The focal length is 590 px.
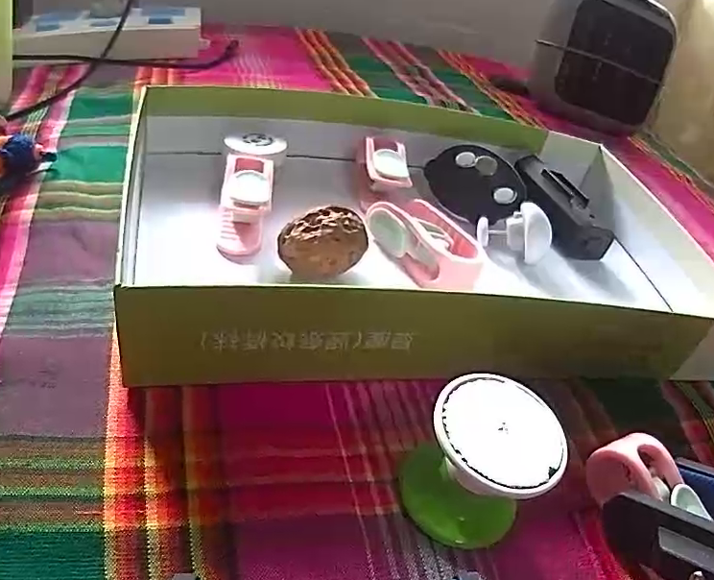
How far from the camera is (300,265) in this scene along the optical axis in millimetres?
195

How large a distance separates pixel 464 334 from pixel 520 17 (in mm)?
606

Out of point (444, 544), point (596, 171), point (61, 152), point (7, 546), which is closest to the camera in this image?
point (7, 546)

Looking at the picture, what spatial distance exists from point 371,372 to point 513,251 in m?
0.115

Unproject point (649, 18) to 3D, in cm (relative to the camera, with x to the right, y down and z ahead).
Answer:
(23.7, -23.9, 41.3)

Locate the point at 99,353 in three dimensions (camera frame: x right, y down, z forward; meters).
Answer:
(-0.076, 0.016, 0.163)

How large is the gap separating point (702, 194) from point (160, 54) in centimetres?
43.8

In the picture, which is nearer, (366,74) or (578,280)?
(578,280)

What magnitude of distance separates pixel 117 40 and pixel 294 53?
0.137 meters

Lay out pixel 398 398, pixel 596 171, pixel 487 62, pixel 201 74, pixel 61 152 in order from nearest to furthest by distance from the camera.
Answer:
pixel 398 398 < pixel 61 152 < pixel 596 171 < pixel 201 74 < pixel 487 62

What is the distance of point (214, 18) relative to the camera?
21.97 inches

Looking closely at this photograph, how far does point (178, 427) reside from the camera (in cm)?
14.8

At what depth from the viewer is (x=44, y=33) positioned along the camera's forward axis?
1.163 ft

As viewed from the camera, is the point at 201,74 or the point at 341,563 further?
the point at 201,74

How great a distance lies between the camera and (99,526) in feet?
0.394

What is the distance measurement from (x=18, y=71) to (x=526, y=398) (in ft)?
1.289

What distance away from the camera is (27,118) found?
11.31 inches

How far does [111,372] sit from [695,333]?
0.201 meters

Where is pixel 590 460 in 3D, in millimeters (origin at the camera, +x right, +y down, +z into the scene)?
(69, 47, 158)

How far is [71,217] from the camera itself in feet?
0.697

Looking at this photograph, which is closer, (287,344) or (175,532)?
(175,532)

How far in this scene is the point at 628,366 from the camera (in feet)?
0.658

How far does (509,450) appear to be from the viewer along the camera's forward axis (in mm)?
125
